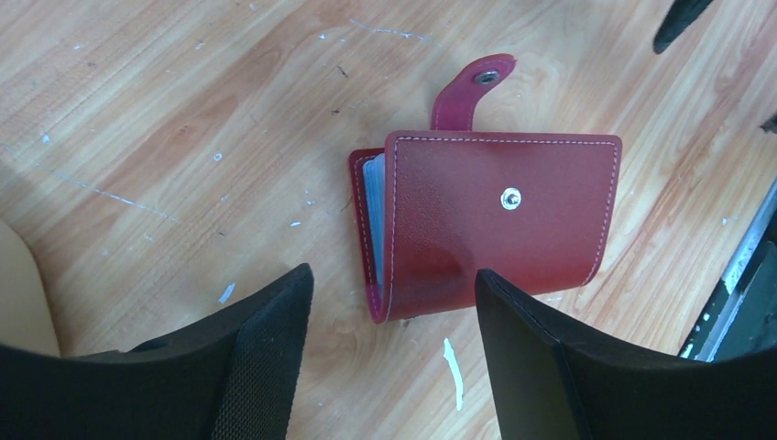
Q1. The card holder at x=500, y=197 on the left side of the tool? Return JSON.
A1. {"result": false}

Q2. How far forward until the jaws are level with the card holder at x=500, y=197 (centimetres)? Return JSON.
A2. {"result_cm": 2.6}

